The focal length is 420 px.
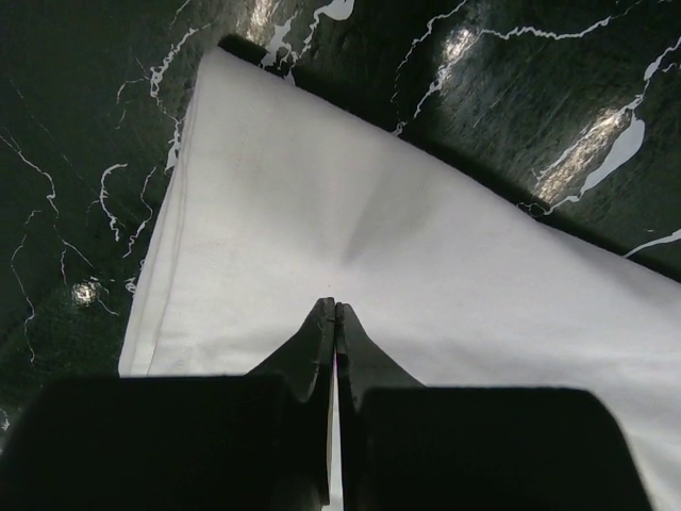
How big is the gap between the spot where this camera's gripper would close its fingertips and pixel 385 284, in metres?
0.030

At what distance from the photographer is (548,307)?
16.7 cm

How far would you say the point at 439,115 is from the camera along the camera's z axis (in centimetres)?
12.9

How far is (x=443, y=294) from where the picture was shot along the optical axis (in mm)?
170

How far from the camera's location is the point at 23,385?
264 millimetres

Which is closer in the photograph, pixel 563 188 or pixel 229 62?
pixel 229 62

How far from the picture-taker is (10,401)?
0.281 m

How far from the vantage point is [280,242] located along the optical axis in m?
0.161

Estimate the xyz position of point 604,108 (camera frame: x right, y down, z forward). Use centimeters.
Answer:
(7.8, -4.5, 12.2)

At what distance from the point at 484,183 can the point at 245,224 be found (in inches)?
3.46

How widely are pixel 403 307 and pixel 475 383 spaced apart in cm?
6.5

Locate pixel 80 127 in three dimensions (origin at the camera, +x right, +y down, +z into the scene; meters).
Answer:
(-0.091, -0.046, 0.142)

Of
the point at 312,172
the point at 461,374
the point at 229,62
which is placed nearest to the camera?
the point at 229,62

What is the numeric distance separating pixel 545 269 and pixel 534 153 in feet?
0.150

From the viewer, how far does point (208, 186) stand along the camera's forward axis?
0.471ft

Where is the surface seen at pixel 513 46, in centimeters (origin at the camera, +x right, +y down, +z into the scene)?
(4.8, -5.9, 11.4)

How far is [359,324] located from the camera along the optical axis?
0.387ft

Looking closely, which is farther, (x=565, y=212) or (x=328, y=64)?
(x=565, y=212)

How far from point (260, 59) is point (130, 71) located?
42 millimetres

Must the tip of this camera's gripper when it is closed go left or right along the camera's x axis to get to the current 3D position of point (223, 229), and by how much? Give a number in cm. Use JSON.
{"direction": "left", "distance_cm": 4.4}

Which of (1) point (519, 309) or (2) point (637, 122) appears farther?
(1) point (519, 309)

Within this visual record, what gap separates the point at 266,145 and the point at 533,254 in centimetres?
10.2

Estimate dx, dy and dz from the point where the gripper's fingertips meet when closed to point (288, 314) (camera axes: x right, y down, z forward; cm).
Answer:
(-2.2, 0.6, 3.9)

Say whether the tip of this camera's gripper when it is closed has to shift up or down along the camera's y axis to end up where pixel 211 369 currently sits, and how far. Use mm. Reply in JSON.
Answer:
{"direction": "down", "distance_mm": 39}

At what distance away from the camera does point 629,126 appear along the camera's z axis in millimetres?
125

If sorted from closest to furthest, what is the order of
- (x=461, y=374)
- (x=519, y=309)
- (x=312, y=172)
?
(x=312, y=172) < (x=519, y=309) < (x=461, y=374)

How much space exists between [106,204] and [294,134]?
0.087 m
